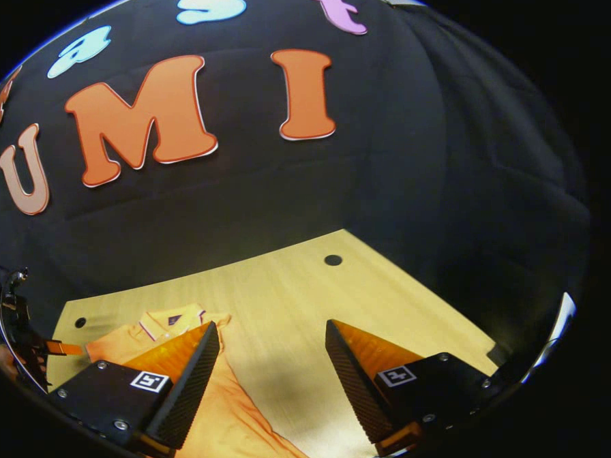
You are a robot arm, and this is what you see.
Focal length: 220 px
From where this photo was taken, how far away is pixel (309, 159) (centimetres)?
about 58.8 centimetres

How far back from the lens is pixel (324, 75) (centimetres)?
about 45.7 centimetres

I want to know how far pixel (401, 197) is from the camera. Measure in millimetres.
about 693 millimetres

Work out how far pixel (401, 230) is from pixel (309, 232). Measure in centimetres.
about 34.0 centimetres

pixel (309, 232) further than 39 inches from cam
no

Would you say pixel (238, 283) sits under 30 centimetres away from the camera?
no

